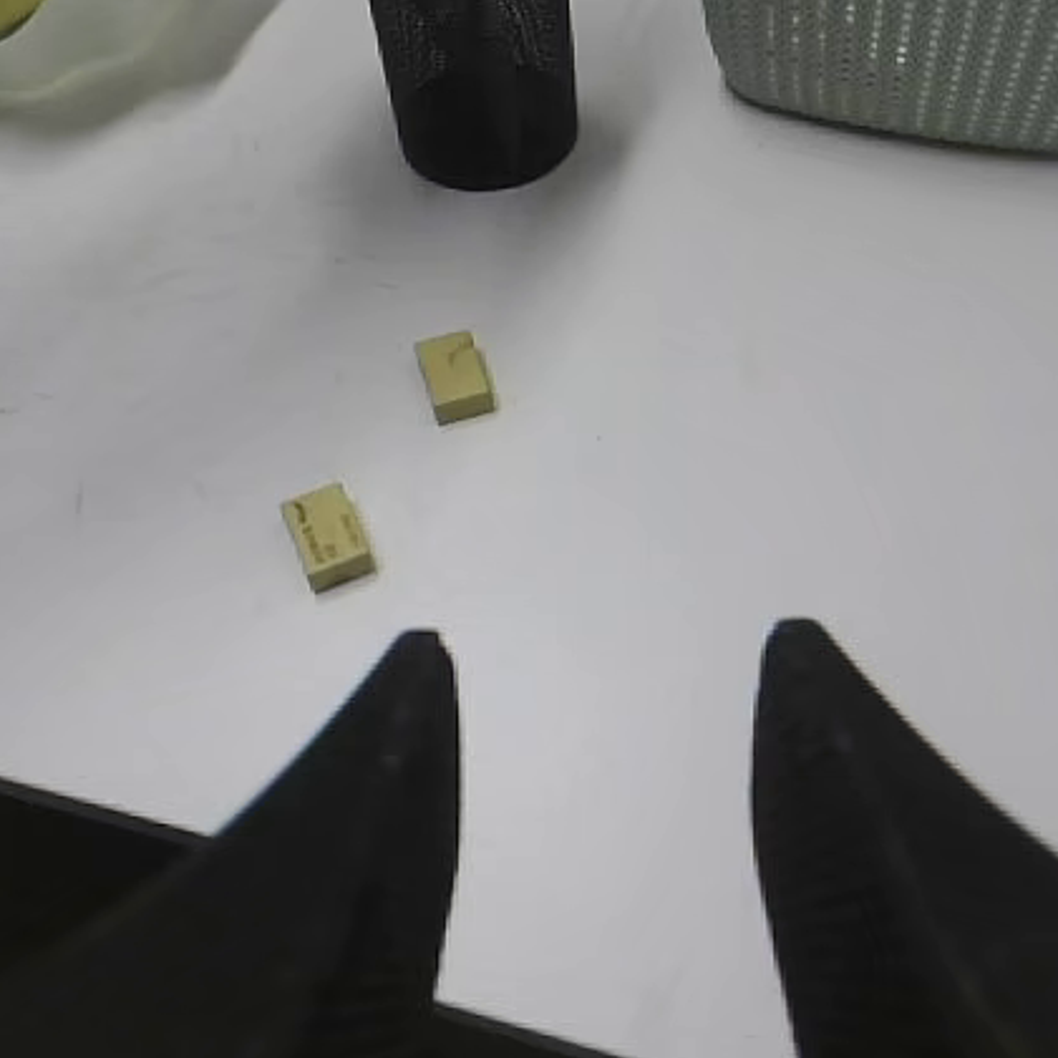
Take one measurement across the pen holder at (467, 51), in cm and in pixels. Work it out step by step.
True size ≈ 7.3 cm
Opposite edges: (381, 52), (572, 41)
Size in pixels = √((572 − 381)² + (52 − 41)²) = 191 px
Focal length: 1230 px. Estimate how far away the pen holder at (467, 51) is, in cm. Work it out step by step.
Distance from the camera = focal length × true size ÷ size in pixels = 1230 × 7.3 ÷ 191 = 47.0 cm
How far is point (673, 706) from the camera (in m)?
0.35
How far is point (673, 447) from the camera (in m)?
0.41
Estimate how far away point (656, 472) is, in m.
0.41
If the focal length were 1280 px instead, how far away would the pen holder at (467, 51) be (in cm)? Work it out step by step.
Distance from the camera = focal length × true size ÷ size in pixels = 1280 × 7.3 ÷ 191 = 48.9 cm
